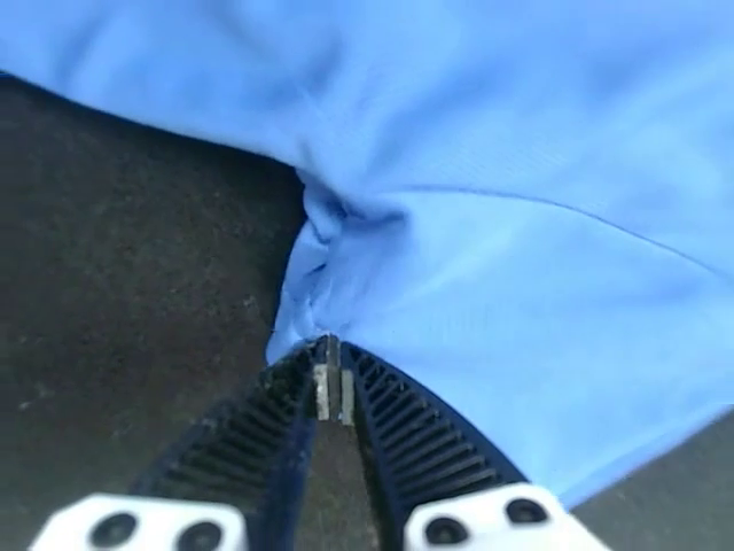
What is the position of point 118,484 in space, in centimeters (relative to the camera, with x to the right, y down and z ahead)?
(-8.2, 6.5, 16.2)

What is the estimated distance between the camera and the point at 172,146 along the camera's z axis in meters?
0.12

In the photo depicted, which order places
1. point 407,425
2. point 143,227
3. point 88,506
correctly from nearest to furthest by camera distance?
1. point 88,506
2. point 407,425
3. point 143,227

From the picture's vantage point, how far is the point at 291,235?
0.13 meters

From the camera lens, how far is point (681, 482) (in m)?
0.16

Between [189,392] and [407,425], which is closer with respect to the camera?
[407,425]

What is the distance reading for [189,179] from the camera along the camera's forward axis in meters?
0.12

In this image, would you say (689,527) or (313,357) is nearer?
(313,357)

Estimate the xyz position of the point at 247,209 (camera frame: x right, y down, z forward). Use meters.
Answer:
(-0.033, -0.016, 0.128)

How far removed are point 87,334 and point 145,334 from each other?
0.052ft

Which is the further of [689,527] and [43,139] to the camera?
[689,527]

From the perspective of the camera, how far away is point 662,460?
155mm

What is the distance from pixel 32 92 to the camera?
4.63 inches

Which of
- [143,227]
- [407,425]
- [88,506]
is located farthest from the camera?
[143,227]

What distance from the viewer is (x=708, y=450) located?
15.4 centimetres

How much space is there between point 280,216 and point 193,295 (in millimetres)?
33

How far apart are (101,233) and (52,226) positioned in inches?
0.48

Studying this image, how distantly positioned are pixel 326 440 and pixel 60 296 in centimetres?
8.3

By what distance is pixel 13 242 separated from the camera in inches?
5.17

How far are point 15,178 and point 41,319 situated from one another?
39 mm

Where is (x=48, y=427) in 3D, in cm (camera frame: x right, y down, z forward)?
(-9.9, 4.5, 15.4)

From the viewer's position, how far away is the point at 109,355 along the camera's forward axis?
144 millimetres

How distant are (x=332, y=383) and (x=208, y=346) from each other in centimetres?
4.3
